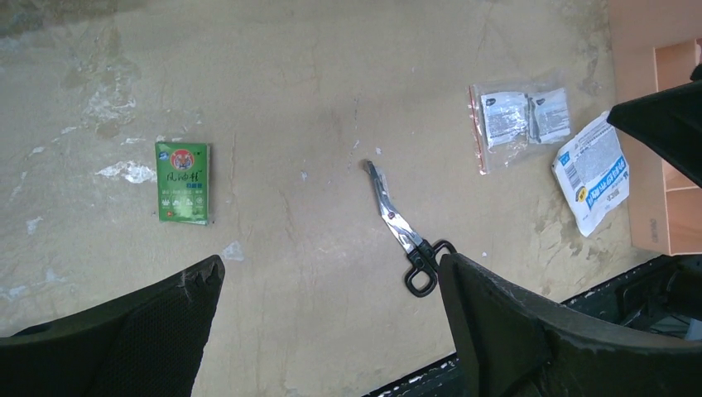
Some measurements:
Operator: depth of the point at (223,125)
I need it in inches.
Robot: 10.9 in.
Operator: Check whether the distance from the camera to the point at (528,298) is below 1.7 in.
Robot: No.
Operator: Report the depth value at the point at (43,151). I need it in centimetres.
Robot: 24.0 cm.
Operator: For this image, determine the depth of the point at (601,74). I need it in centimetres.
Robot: 40.6 cm.
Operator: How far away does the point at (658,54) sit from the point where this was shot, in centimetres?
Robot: 39.0 cm.
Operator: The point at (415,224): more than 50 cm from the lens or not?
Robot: No.
